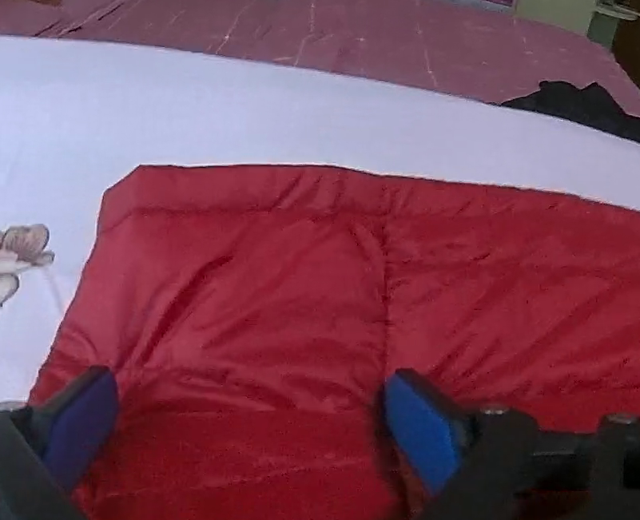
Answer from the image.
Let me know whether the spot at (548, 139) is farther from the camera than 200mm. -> Yes.
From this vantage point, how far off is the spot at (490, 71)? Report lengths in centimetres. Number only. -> 122
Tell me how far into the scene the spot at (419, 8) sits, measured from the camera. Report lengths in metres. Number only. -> 1.53
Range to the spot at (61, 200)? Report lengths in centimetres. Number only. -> 24
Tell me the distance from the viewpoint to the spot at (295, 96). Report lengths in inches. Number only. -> 13
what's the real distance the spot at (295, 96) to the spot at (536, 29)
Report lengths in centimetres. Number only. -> 150
